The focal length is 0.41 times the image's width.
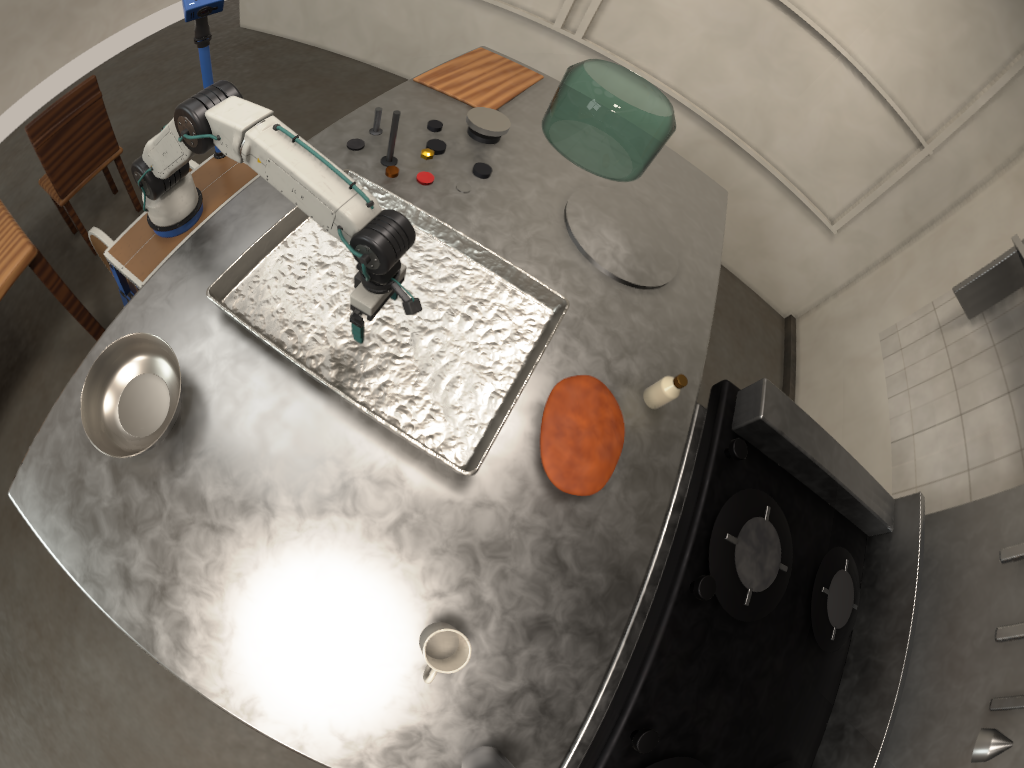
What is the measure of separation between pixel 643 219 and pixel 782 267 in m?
2.156

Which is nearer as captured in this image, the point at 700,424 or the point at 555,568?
the point at 555,568

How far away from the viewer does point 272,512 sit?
2.229ft

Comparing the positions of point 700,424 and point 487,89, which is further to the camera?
point 487,89

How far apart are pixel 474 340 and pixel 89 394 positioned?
0.880 meters

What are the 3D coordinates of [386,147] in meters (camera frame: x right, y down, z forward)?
(-0.382, -0.719, 1.107)

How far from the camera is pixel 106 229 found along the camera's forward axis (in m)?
1.506

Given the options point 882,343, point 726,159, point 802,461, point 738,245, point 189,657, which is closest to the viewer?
point 189,657

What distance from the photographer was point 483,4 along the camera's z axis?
1996 millimetres

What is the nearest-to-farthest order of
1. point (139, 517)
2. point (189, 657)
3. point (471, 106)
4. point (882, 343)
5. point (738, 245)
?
point (189, 657)
point (139, 517)
point (471, 106)
point (882, 343)
point (738, 245)

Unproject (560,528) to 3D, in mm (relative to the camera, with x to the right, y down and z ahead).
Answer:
(102, 305, 850)

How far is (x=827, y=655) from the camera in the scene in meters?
0.904

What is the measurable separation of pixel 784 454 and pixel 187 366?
1518 mm

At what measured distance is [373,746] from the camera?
56.0 cm

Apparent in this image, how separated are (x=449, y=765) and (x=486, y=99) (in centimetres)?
197.3

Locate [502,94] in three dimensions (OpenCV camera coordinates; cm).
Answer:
(-3.7, -113.6, 138.8)

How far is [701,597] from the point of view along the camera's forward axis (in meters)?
0.803

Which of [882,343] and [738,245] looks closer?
[882,343]

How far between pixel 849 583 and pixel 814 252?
2.441m

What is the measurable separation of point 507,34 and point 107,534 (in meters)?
3.195

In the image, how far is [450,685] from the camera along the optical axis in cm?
65.8

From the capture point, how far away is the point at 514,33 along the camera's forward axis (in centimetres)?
212.7

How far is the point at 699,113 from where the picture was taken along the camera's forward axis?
2.070 meters
